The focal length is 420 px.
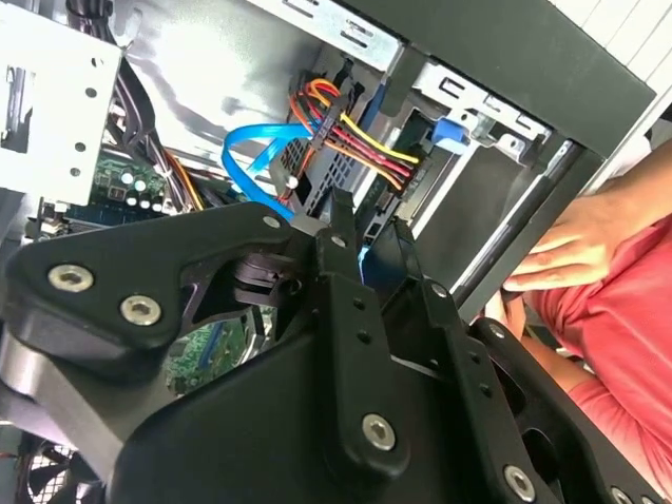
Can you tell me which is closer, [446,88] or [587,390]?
[446,88]

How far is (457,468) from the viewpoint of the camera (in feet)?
0.233

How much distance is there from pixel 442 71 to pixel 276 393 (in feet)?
0.466

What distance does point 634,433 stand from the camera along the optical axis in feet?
1.992

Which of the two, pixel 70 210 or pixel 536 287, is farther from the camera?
pixel 536 287

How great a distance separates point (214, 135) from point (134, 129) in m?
0.131

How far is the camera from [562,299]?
698 mm

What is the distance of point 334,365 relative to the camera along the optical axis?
7.2 centimetres

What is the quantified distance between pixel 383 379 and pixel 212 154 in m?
0.294

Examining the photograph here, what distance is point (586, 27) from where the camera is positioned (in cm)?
36.3

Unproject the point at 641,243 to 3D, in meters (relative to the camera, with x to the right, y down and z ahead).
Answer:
(0.461, -0.014, 0.625)

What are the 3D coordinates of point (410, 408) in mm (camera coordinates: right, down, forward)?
(14, 30, 79)

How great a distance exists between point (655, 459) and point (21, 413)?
78.3 cm

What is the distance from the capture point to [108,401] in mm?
63

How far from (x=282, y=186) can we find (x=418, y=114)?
125 millimetres

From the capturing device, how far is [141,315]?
67mm

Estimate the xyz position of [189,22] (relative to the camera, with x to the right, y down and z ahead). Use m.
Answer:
(-0.096, -0.151, 0.271)

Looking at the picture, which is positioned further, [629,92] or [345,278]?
[629,92]

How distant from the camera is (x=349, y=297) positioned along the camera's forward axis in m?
0.091

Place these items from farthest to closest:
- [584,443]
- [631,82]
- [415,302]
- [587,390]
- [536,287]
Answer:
[587,390]
[536,287]
[631,82]
[415,302]
[584,443]

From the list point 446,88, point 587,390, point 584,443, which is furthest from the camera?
point 587,390

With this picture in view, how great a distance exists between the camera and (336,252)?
0.370 feet

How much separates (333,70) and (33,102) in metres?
0.187
